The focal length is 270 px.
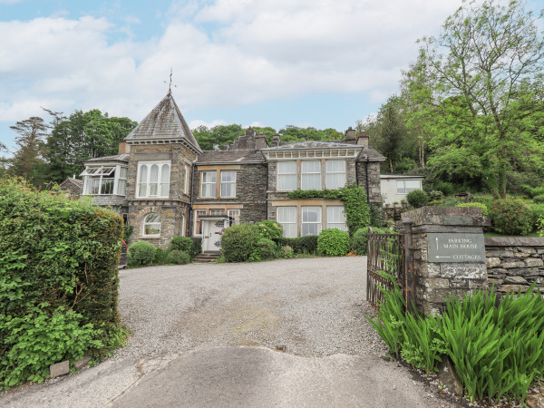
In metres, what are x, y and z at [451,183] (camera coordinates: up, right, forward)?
(1.91, 16.81, 25.39)

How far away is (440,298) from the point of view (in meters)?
3.66

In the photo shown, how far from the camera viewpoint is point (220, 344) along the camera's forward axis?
4070mm

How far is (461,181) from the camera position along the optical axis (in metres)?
26.2

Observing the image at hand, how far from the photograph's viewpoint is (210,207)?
60.5 ft

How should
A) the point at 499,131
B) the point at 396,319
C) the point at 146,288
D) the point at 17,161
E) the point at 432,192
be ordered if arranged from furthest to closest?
the point at 17,161 → the point at 432,192 → the point at 499,131 → the point at 146,288 → the point at 396,319

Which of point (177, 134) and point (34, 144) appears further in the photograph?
point (34, 144)

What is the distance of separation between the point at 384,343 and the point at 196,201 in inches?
641

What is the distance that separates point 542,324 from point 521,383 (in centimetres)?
101

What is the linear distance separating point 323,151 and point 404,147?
19.7 meters

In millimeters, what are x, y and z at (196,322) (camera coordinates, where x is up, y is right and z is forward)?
(-2178, -1394, 5004)

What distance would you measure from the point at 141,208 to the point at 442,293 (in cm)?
1689

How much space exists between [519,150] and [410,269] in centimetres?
1834

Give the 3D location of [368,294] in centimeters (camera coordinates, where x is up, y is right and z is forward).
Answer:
(-189, 202, 570)

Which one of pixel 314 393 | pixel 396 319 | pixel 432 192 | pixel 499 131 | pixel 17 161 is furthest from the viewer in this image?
pixel 17 161

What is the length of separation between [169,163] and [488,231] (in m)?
18.4

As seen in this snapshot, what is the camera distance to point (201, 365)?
3.47m

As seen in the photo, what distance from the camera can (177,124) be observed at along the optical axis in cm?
1756

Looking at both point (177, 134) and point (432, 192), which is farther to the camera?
point (432, 192)

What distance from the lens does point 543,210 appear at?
13.3m

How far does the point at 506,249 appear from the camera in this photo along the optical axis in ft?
13.6

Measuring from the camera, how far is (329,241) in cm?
1419
